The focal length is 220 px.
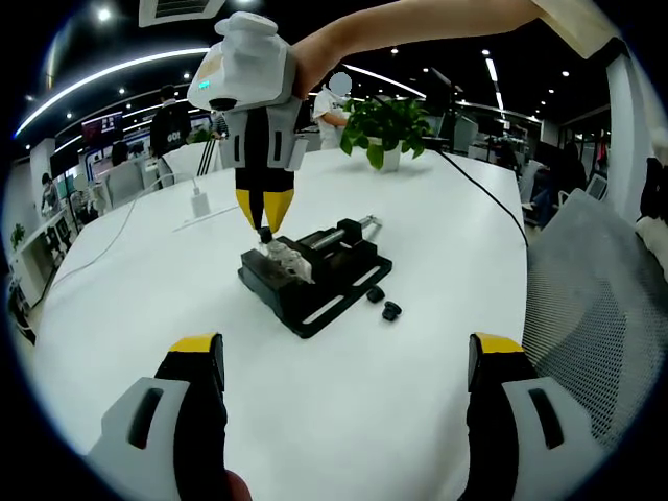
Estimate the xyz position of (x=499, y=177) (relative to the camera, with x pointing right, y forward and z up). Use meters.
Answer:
(0.807, 0.882, 0.337)

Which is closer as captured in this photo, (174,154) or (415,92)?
(174,154)

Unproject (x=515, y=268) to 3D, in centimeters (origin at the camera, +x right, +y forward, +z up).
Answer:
(27.9, 27.3, -4.0)

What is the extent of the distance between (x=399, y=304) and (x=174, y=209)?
63.6cm

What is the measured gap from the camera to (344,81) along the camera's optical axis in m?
1.440

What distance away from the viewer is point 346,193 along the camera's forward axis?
0.563 m

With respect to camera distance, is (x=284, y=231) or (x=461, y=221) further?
(x=461, y=221)

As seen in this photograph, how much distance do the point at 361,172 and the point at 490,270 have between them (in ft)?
2.031

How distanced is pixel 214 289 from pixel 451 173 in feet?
3.223

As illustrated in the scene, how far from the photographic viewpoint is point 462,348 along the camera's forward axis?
0.559 feet

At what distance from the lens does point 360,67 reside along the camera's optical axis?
4046 millimetres

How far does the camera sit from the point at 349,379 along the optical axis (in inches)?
6.01

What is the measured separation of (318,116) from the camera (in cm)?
144.7

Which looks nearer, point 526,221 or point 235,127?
point 235,127

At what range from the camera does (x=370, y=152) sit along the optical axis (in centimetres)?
72.3

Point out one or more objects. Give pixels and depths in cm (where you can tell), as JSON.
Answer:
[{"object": "vise", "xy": [314, 276], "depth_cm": 21.5}, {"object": "potted plant", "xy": [386, 129], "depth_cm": 66.8}, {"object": "mesh chair", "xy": [595, 314]}]

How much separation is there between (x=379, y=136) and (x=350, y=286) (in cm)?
61.4

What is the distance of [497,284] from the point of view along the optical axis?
0.245 m
